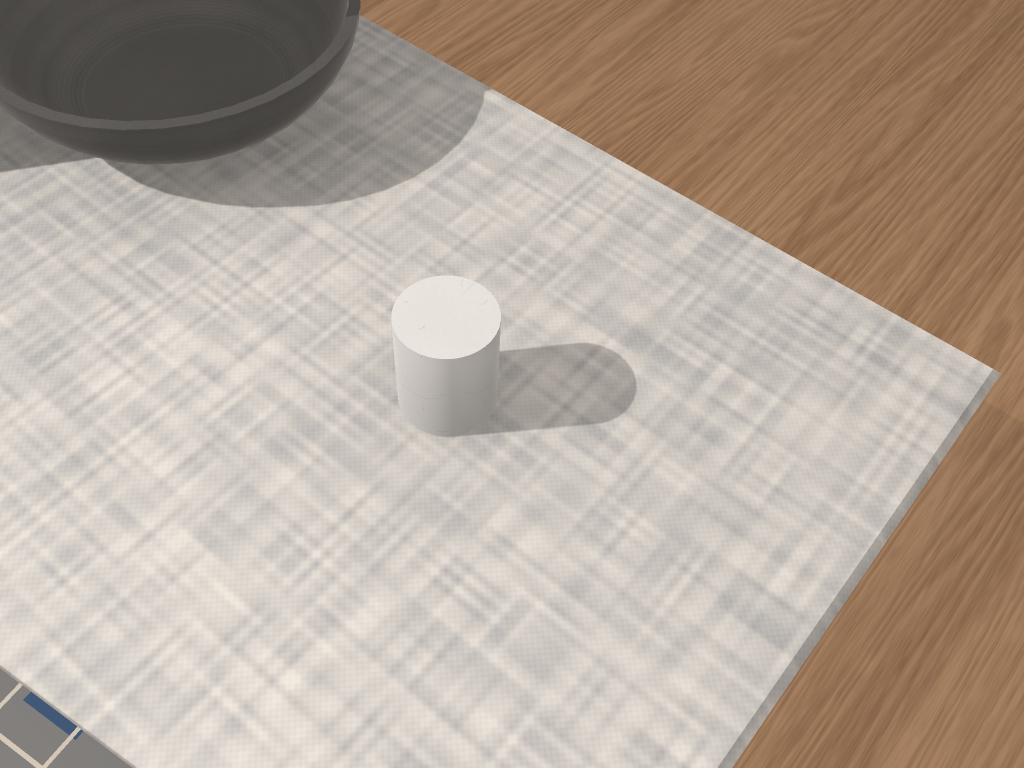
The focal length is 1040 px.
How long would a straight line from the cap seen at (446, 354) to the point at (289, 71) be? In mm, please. 124
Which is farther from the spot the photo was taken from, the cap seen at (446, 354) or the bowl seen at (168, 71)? bowl
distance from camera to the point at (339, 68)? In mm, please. 255
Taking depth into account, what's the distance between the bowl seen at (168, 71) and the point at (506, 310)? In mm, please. 121
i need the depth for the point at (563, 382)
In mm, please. 229
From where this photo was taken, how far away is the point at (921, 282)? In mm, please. 1451
